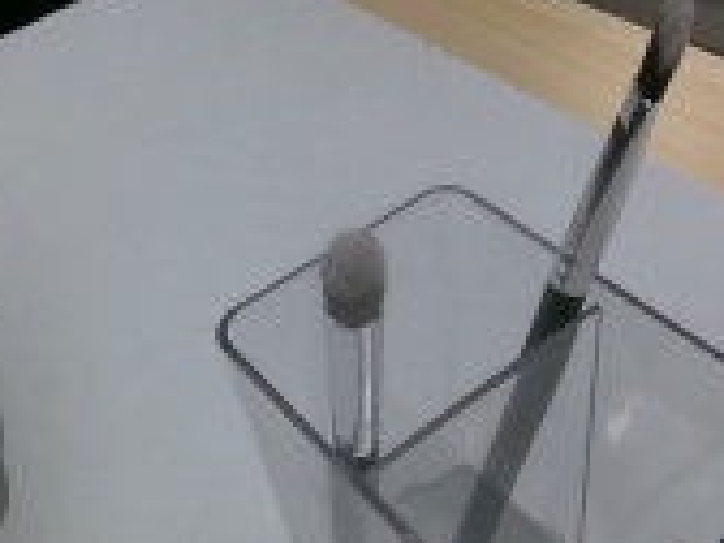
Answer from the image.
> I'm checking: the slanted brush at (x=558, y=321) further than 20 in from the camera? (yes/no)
No.
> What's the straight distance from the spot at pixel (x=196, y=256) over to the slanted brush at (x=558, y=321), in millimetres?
It comes to 198 mm.
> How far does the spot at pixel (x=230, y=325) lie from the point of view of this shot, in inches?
It's roughly 6.9 in from the lens.
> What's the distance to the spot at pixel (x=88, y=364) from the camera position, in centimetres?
31.2 cm.
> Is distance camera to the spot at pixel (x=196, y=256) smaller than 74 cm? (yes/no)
Yes.
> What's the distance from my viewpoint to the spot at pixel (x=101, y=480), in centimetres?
I'd estimate 27.6 cm.
